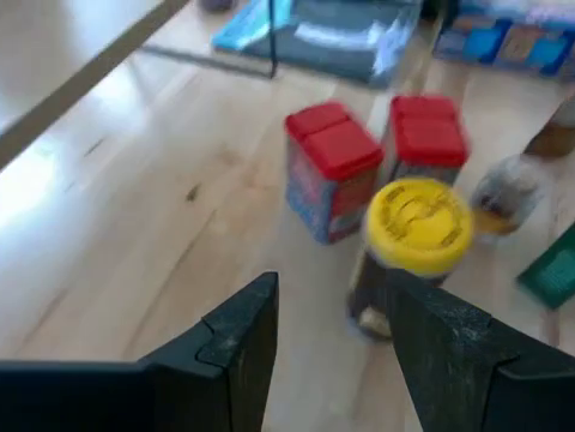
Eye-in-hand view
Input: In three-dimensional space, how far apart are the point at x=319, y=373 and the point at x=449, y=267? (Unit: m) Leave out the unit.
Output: 0.116
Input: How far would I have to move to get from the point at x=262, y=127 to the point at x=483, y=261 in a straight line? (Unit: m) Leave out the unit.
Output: 0.229
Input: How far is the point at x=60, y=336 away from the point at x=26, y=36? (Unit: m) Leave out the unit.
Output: 0.184
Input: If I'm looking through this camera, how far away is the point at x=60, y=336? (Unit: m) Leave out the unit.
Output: 0.258
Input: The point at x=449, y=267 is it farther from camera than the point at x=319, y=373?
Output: No.
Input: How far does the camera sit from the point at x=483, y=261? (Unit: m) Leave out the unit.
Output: 0.290
